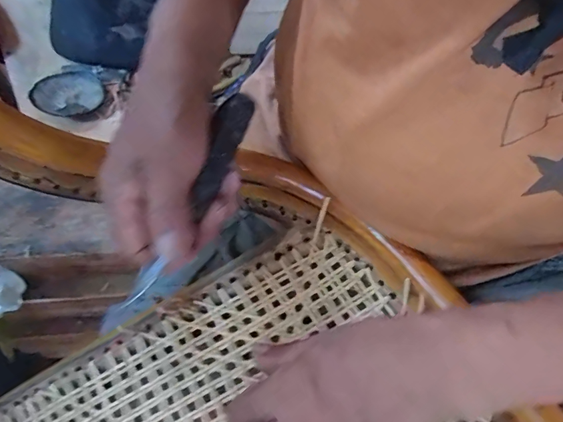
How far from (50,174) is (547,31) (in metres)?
0.292

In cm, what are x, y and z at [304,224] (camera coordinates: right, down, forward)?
(1.8, 1.1, 32.5)

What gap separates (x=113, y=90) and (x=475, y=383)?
0.595 meters

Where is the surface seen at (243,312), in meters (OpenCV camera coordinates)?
(-0.029, 0.077, 0.308)

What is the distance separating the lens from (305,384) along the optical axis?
0.218 m

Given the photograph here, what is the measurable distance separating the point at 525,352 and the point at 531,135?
0.115m

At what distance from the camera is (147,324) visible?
32.0 centimetres

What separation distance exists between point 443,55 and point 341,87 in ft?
0.190

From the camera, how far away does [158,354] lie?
0.310 metres

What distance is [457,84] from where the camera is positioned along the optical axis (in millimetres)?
225

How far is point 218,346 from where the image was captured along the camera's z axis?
0.302m

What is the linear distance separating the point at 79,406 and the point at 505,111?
357mm

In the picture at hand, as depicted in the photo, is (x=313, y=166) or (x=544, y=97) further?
(x=313, y=166)

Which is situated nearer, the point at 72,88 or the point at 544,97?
the point at 544,97

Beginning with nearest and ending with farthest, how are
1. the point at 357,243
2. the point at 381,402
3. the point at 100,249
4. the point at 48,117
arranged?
the point at 381,402 → the point at 357,243 → the point at 100,249 → the point at 48,117

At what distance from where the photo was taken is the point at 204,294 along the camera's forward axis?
1.047 ft

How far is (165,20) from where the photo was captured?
0.239 m

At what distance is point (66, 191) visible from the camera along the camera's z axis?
281mm

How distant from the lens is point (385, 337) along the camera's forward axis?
22.9cm

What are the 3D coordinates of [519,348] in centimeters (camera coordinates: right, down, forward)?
(12.1, 7.0, 21.1)

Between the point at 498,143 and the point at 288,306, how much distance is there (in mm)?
174

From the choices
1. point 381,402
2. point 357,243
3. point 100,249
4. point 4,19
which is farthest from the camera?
point 4,19

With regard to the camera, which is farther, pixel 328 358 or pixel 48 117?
pixel 48 117
